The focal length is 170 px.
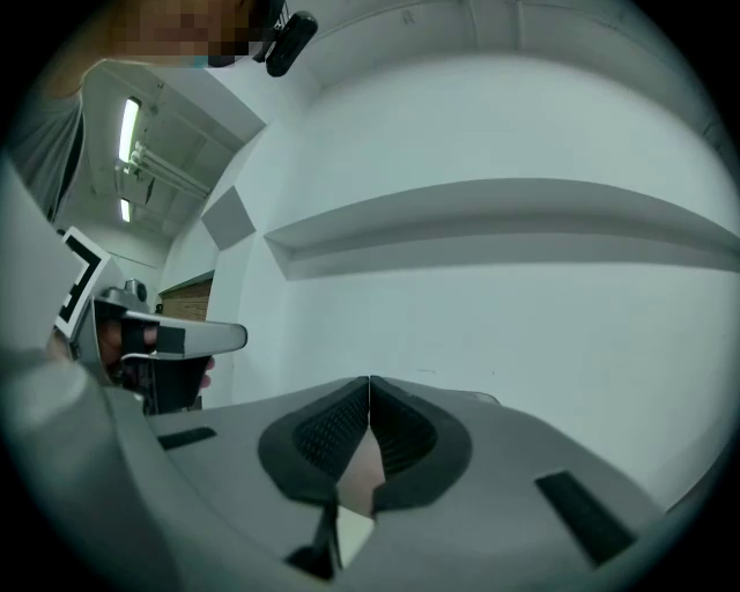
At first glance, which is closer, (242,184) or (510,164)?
(510,164)

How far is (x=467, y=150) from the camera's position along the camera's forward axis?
336mm

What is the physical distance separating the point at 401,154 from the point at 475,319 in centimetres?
49.5

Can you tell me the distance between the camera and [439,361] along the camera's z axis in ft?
1.363

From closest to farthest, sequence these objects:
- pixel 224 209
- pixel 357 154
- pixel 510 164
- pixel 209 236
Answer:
pixel 510 164 → pixel 357 154 → pixel 224 209 → pixel 209 236

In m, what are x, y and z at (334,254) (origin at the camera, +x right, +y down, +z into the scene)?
(-0.128, -0.140, 0.631)

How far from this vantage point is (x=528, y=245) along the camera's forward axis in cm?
37.2

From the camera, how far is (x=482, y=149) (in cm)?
32.0

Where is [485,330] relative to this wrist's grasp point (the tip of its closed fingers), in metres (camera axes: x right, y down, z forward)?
(0.296, 0.040, 0.280)

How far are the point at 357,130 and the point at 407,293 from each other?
0.662 meters

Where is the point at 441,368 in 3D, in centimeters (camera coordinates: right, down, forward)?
(18.4, 19.4, 40.9)

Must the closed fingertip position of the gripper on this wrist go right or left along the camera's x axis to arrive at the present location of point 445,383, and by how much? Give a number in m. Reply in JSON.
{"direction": "right", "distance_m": 0.201}

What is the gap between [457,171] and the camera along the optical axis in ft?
1.105

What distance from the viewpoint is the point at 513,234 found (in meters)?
0.395

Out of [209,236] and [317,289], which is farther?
[209,236]

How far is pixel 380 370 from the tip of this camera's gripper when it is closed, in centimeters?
40.2

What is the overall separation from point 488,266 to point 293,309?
68.4 centimetres

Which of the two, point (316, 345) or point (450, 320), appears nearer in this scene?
point (450, 320)

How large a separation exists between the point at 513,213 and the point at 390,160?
1.275ft

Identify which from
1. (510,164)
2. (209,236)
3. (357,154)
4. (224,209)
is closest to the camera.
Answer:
(510,164)

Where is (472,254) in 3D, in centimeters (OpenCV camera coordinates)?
(28.4, -10.5, 43.7)

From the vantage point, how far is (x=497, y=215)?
419 mm

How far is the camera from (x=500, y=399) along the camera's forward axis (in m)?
0.330

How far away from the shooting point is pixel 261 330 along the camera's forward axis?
23.37 inches

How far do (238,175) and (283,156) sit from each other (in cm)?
29.3

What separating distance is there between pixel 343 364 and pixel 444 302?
0.352 m

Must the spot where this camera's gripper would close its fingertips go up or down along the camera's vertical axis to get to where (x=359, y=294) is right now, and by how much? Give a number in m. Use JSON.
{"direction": "up", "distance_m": 0.049}
